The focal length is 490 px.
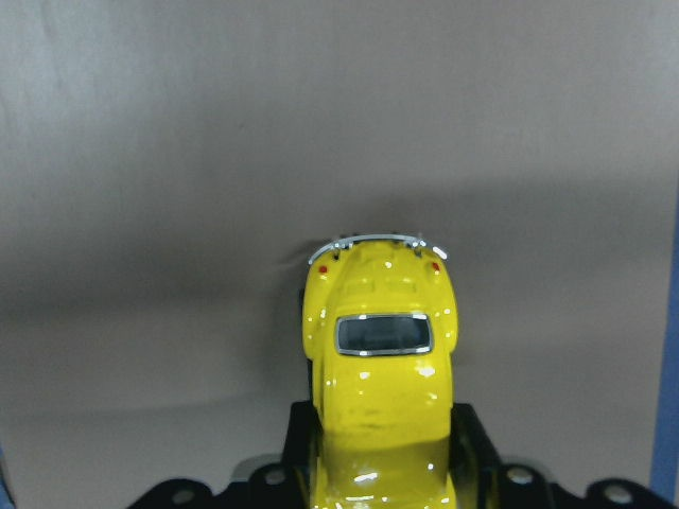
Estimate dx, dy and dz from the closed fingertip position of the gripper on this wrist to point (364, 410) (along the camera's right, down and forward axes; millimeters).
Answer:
(-7, -16, -30)

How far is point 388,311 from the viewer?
0.135 meters

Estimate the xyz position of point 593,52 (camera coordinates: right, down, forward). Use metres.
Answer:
(0.072, -0.058, 0.140)

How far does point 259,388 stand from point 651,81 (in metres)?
0.153

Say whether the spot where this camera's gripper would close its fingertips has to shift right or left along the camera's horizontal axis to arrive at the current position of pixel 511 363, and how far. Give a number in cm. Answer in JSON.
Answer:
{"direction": "right", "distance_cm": 4.3}

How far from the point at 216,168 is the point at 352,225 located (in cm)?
4.4

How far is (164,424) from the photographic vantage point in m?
0.167

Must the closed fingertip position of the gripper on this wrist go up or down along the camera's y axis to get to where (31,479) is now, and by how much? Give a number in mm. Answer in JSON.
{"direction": "down", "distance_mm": 21}

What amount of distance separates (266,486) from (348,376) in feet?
0.117

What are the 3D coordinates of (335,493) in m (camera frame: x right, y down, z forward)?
(-0.001, 0.051, 0.106)

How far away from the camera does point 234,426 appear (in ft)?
0.550

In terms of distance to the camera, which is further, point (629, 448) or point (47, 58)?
point (629, 448)

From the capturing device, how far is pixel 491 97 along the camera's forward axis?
143 mm

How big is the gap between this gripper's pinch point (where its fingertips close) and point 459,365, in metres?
0.034

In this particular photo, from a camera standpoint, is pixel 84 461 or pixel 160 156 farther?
pixel 84 461

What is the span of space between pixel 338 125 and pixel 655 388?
136mm

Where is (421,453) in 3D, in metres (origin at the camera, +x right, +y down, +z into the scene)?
(0.021, 0.052, 0.131)

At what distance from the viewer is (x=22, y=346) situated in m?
0.161

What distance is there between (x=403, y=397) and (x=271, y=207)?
0.222 feet

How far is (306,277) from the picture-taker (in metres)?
0.155

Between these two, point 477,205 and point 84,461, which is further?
point 84,461

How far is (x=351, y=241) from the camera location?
0.148 meters

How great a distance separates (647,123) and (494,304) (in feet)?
0.229

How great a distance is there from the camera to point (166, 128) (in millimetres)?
145

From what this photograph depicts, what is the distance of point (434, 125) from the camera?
0.145m
